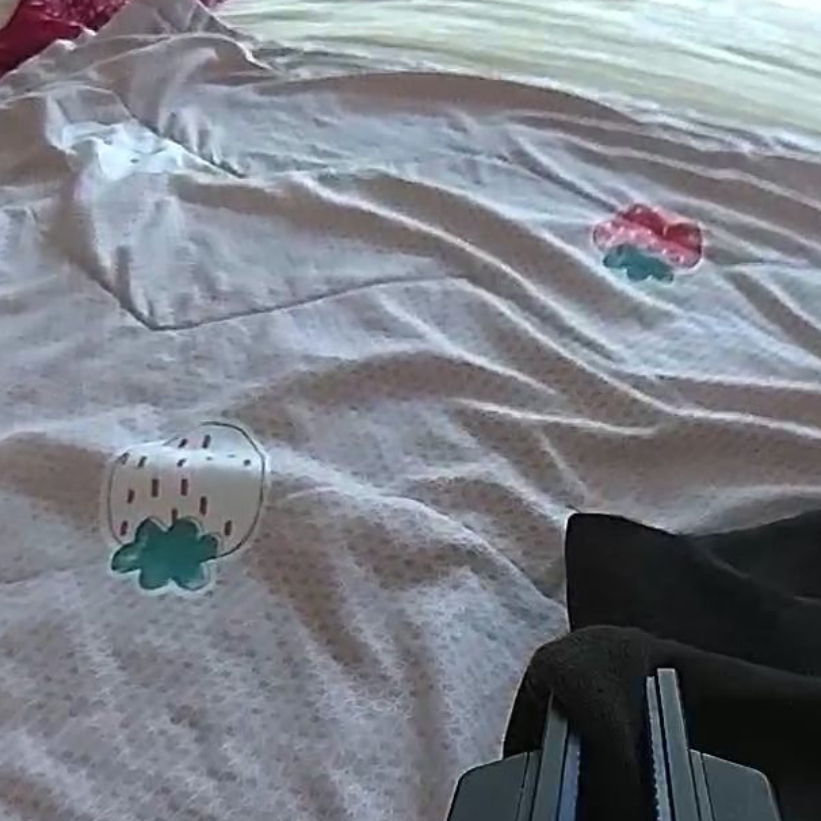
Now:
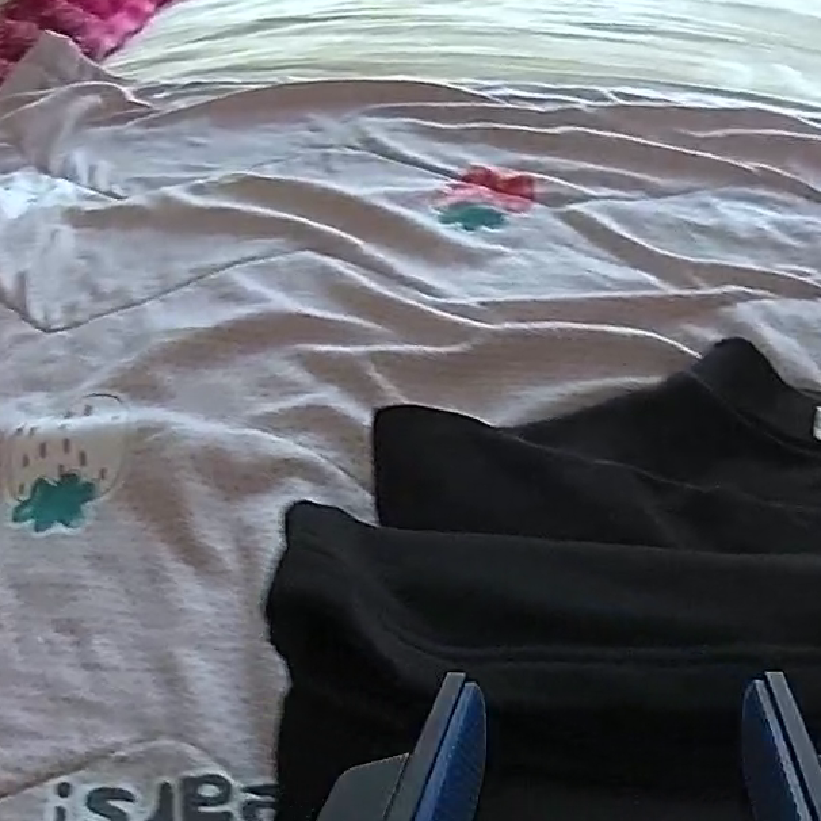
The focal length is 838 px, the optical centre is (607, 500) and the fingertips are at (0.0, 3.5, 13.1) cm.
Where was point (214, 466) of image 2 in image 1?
[372, 544]
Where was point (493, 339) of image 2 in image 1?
[678, 426]
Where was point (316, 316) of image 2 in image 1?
[477, 365]
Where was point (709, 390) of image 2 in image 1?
out of view
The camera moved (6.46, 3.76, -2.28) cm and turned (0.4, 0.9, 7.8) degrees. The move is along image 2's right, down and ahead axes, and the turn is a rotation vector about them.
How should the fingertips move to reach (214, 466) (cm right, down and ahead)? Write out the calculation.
Same point in image 1: (372, 544)
Lens distortion: too large to triangulate
Depth by eye ≈ 27.5 cm
Right of the camera ≈ -14.0 cm
Down from the camera ≈ -1.2 cm
From the fingertips = (right, down, depth) − fingertips = (-14.0, -1.2, 27.5) − (0.0, 3.5, 13.1) = (-14.0, -4.7, 14.4) cm
Between the fingers? no
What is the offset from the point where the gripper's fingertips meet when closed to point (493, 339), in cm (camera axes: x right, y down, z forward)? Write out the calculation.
Same point in image 1: (678, 426)
Lens distortion: small
Corrected for the turn = (678, 426) rotated by (-0.4, -0.9, -7.8) degrees = (654, 424)
Disparity in x = 654 − 493 = 161 px
Pixels from centre = 654 − 607 = 47 px
Depth = (focal length × move right − pixels from centre × move ahead) / disparity = (838 × 6.46 − 47 × (-2.28)) / 161 = (5413.48 − (-107.16)) / 161 = 5520.64 / 161 = 34.3 cm
Right of the camera ≈ -4.8 cm
Down from the camera ≈ -6.7 cm
From the fingertips = (right, down, depth) − fingertips = (-4.8, -6.7, 34.3) − (0.0, 3.5, 13.1) = (-4.8, -10.2, 21.2) cm
Between the fingers? no
